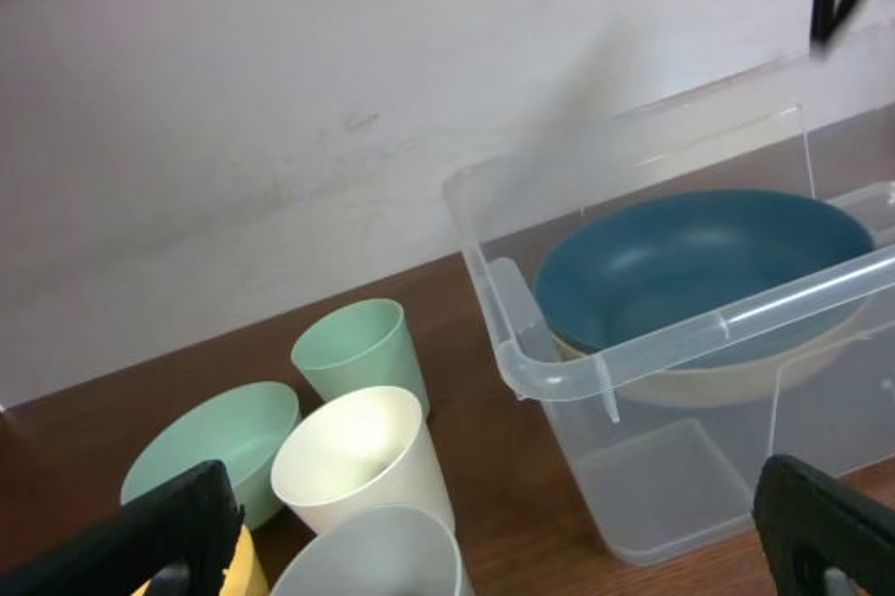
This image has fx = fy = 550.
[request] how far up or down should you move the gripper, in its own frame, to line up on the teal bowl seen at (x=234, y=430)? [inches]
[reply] 8.0 inches down
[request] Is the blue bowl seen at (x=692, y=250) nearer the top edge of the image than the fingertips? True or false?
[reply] true
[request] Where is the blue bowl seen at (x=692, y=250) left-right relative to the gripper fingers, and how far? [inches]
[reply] 5.8 inches right
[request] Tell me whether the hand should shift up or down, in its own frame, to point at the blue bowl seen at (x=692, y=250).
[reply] down
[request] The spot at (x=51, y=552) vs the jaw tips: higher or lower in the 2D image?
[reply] lower
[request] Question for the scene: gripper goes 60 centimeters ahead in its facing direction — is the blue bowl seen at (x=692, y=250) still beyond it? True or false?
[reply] false
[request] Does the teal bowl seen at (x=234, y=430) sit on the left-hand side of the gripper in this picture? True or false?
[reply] true
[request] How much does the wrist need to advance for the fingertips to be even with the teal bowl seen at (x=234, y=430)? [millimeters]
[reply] approximately 255 millimeters
